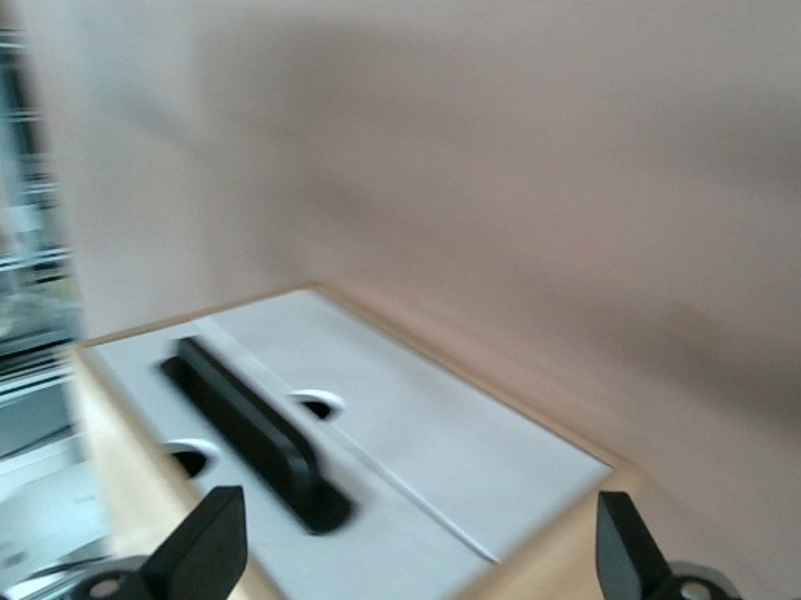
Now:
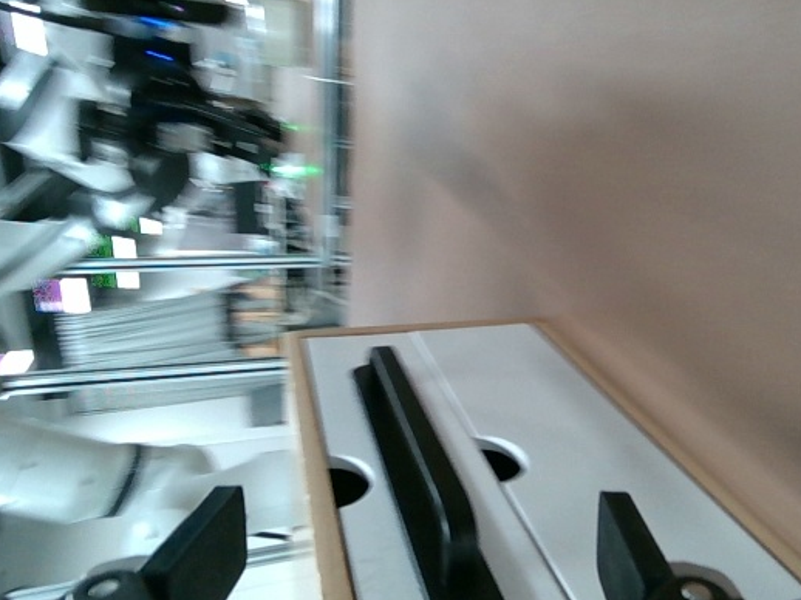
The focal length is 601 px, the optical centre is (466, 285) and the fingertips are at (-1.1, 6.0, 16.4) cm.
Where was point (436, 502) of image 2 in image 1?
[283, 446]
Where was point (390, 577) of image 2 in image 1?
[259, 513]
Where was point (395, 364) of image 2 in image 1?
[201, 350]
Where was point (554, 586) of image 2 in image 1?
[384, 482]
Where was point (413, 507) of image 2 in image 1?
[261, 459]
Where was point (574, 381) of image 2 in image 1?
[360, 329]
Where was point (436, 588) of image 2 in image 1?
[299, 509]
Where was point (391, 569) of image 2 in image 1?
[259, 508]
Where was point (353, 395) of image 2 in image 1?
[169, 386]
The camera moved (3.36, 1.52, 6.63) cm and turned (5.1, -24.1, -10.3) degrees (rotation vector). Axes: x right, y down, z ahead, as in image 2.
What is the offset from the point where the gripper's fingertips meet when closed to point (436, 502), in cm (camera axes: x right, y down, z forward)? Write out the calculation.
Same point in image 1: (283, 446)
Lens distortion: small
Corrected for the turn = (283, 446) rotated by (-5.1, 24.1, 10.3) degrees = (509, 484)
Disparity in x = 509 − 436 = 73 px
Pixels from centre = 509 − 466 = 43 px
Depth = (focal length × move right − pixels from centre × move ahead) / disparity = (601 × 3.36 − 43 × 6.63) / 73 = (2019.36 − 285.09) / 73 = 1734.27 / 73 = 23.8 cm
Right of the camera = (x − centre x) × depth / focal length = (436 − 466) × 23.8 / 601 = -1.2 cm
Down from the camera = (y − centre y) × depth / focal length = (502 − 285) × 23.8 / 601 = 8.6 cm
Offset = (right, down, depth) − fingertips = (-1.2, 8.6, 23.8) − (-1.1, 6.0, 16.4) = (-0.1, 2.6, 7.4) cm
Is that point where the fingertips would close? no
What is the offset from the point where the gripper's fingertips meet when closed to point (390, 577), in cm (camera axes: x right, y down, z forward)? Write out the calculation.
Same point in image 1: (259, 513)
Lens distortion: small
Corrected for the turn = (259, 513) rotated by (-5.1, 24.1, 10.3) degrees = (475, 542)
Disparity in x = 475 − 390 = 85 px
Pixels from centre = 475 − 466 = 9 px
Depth = (focal length × move right − pixels from centre × move ahead) / disparity = (601 × 3.36 − 9 × 6.63) / 85 = (2019.36 − 59.67) / 85 = 1959.69 / 85 = 23.1 cm
Right of the camera = (x − centre x) × depth / focal length = (390 − 466) × 23.1 / 601 = -2.9 cm
Down from the camera = (y − centre y) × depth / focal length = (577 − 285) × 23.1 / 601 = 11.2 cm
Offset = (right, down, depth) − fingertips = (-2.9, 11.2, 23.1) − (-1.1, 6.0, 16.4) = (-1.8, 5.2, 6.7) cm
Is that point where the fingertips would close? no
